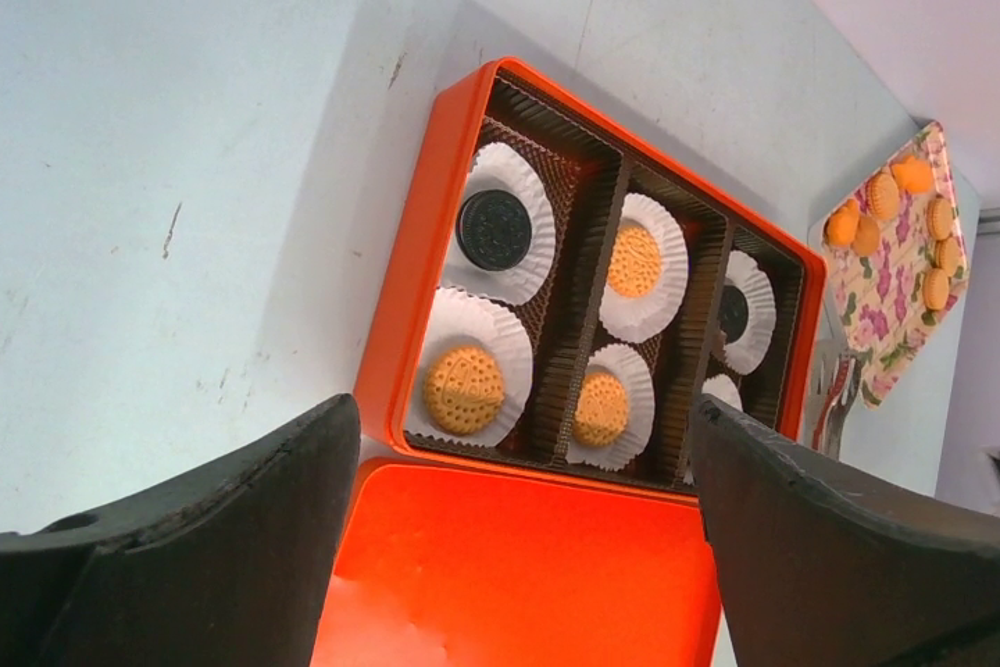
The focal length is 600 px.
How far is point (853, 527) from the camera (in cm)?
7.2
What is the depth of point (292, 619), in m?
0.106
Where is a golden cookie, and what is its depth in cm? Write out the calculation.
Position in the image: (465, 382)
Endpoints: (445, 353), (483, 429)
Span in pixels = sqrt((483 - 445)^2 + (429 - 353)^2) = 85 px
Real span: about 4.8 cm
Distance from the camera = focal length * real span / span in pixels = 600 * 4.8 / 85 = 33.9 cm
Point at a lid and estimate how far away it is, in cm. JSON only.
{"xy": [502, 570], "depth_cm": 36.4}
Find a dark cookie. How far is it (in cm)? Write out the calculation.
Position in the image: (493, 228)
Endpoints: (493, 191), (493, 270)
Span in pixels = 270 - 191 = 79 px
Real span: about 4.4 cm
Distance from the camera = focal length * real span / span in pixels = 600 * 4.4 / 79 = 33.4 cm
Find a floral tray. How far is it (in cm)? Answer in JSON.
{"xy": [882, 318], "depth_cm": 62.8}
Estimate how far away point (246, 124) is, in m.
0.274
